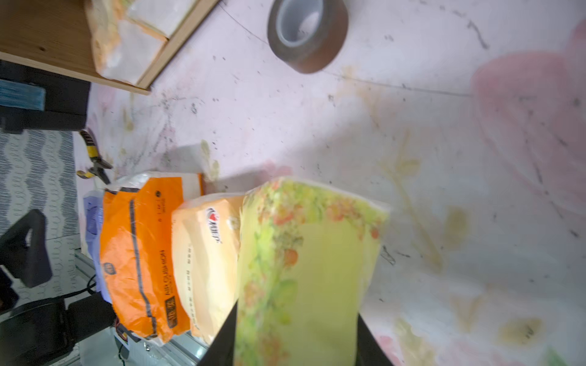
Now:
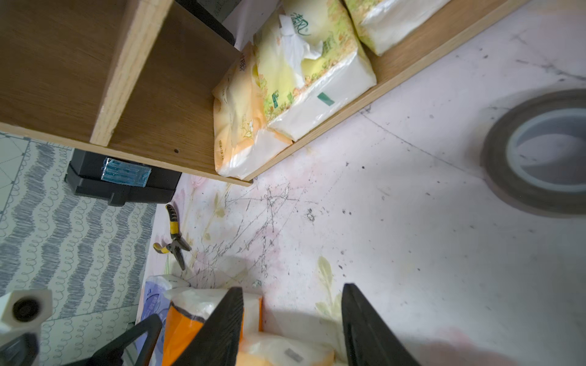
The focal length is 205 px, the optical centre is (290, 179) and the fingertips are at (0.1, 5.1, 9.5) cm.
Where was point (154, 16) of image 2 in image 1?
out of view
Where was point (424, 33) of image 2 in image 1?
out of view
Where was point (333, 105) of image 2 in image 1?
out of view
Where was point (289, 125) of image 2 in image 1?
[149, 16]
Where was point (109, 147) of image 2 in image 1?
out of view
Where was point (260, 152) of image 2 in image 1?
[135, 49]
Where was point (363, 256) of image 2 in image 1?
[225, 131]
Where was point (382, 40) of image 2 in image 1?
out of view
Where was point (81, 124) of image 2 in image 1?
out of view
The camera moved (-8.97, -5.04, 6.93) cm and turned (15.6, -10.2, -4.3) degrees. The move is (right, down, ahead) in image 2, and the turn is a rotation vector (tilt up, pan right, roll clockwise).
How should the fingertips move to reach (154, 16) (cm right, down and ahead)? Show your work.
Match in image 1: out of view, so can't triangulate
Depth by eye ≈ 10.2 cm
Right of the camera ≈ -6.8 cm
Down from the camera ≈ -7.6 cm
Offset = (right, down, depth) - fingertips = (-6.8, -7.6, 10.2) - (0.1, 5.1, 9.5) = (-6.9, -12.7, 0.7) cm
Between the fingers? no
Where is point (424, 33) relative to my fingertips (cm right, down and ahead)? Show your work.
Match in image 1: out of view, so can't triangulate
Depth by eye ≈ 15.5 cm
Right of the camera ≈ 10.2 cm
Down from the camera ≈ -10.3 cm
Offset = (right, down, depth) - fingertips = (10.2, -10.3, 15.5) - (0.1, 5.1, 9.5) = (10.1, -15.4, 6.0) cm
Between the fingers? no
